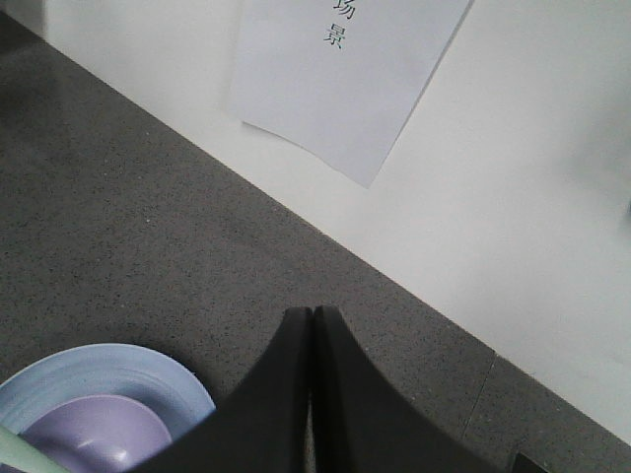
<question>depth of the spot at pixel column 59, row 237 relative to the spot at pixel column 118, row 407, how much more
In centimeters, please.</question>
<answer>15.7 cm</answer>
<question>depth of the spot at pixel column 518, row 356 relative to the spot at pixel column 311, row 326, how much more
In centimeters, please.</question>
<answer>51.6 cm</answer>
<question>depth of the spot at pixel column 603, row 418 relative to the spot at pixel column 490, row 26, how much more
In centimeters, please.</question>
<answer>16.1 cm</answer>
